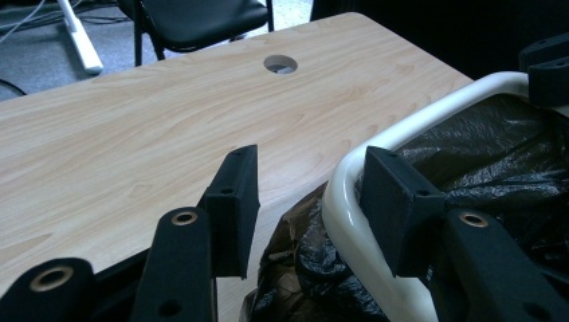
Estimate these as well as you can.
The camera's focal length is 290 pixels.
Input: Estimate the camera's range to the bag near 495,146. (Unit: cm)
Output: 14.1cm
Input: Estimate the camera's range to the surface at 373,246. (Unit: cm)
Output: 8.8cm
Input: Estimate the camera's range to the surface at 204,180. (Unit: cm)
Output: 28.5cm
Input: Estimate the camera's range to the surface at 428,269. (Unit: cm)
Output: 7.5cm
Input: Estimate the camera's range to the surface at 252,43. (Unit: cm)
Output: 45.6cm
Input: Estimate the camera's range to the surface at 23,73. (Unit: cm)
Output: 126.1cm
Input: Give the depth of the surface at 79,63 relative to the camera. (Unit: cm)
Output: 134.2cm
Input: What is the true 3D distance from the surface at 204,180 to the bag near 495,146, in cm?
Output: 23.3cm
